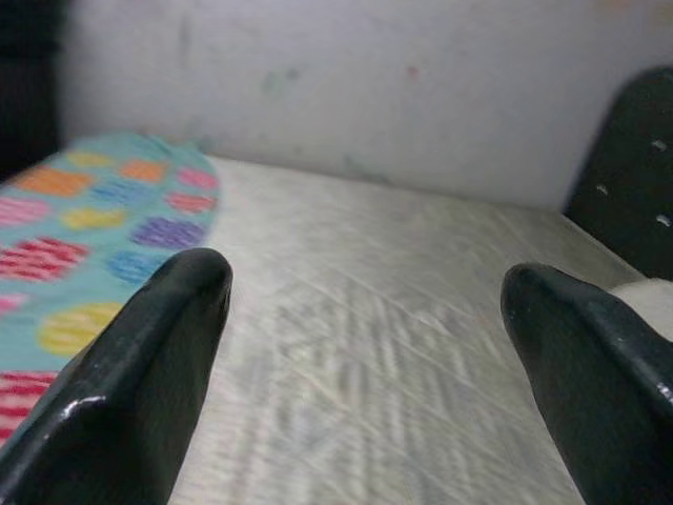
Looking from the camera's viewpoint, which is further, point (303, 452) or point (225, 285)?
point (303, 452)

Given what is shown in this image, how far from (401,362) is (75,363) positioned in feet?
2.06

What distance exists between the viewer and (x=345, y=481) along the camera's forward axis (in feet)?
1.52

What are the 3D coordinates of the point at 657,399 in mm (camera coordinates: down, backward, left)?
(21, -59, -44)

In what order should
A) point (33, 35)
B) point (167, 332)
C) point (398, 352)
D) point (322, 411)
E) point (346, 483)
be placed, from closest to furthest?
1. point (167, 332)
2. point (346, 483)
3. point (322, 411)
4. point (398, 352)
5. point (33, 35)

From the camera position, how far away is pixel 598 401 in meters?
0.07

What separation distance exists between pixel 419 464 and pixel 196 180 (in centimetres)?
90.2

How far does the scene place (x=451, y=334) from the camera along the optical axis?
0.75m

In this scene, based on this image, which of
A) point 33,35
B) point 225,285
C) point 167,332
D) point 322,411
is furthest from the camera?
point 33,35

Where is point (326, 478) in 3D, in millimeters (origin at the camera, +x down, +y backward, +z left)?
(248, -462, 16)

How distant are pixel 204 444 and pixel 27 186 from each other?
769 mm

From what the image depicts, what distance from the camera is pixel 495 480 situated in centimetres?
50.0

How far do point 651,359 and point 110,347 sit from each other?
3.15 inches

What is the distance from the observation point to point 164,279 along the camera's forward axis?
0.260 feet

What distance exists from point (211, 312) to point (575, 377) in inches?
2.72

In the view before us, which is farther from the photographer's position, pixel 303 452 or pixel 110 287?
pixel 110 287

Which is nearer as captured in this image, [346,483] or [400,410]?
[346,483]

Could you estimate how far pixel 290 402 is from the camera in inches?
21.49

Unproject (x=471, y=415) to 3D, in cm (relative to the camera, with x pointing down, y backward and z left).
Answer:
(22.6, -58.5, -18.0)

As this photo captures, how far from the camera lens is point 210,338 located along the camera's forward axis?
0.09 meters

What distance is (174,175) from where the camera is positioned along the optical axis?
44.18 inches

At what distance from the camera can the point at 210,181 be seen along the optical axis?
1145 mm

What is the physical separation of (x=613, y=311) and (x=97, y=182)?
111.8 cm
